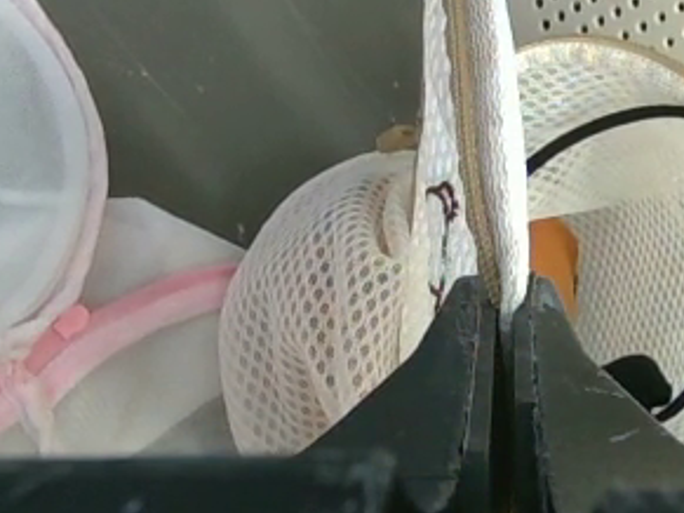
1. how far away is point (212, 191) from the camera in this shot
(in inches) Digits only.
13.6
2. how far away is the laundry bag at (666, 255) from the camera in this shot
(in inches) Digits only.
12.3
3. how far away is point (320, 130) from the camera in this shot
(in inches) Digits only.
14.6
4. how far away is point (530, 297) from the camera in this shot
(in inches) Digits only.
5.1
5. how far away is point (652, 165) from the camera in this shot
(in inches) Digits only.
11.9
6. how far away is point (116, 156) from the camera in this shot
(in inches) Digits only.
13.0
